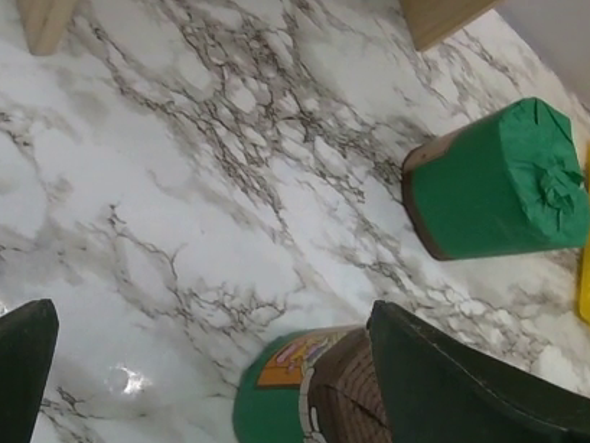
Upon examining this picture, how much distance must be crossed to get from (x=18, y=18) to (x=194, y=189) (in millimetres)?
161

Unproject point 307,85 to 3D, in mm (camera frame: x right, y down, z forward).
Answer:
(10, -116, 494)

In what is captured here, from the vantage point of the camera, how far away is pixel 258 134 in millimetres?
449

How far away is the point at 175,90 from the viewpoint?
41.4 cm

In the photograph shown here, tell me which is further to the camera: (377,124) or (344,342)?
(377,124)

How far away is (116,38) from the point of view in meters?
0.396

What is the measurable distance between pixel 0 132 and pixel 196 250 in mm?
147

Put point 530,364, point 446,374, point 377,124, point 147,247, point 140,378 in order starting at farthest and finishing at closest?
point 530,364, point 377,124, point 147,247, point 140,378, point 446,374

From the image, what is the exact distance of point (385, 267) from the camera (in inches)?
19.42

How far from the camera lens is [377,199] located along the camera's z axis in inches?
19.97

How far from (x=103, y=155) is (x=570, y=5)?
1.916 feet

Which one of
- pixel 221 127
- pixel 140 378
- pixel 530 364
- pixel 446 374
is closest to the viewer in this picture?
pixel 446 374

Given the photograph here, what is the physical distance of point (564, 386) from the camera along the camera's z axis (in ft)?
1.967

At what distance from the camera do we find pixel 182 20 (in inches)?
17.07

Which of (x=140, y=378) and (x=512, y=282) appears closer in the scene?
(x=140, y=378)

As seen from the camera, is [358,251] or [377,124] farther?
[377,124]

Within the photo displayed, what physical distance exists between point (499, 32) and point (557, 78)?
11.2cm

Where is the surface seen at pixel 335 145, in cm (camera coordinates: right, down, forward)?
(3.3, -6.5, 49.5)

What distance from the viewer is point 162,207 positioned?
0.383 metres

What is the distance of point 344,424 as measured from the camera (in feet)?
0.961

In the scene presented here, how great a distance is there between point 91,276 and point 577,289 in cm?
54.4

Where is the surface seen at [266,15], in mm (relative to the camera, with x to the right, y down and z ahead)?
(-26, -175, 487)

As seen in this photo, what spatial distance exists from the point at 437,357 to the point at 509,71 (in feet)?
2.169
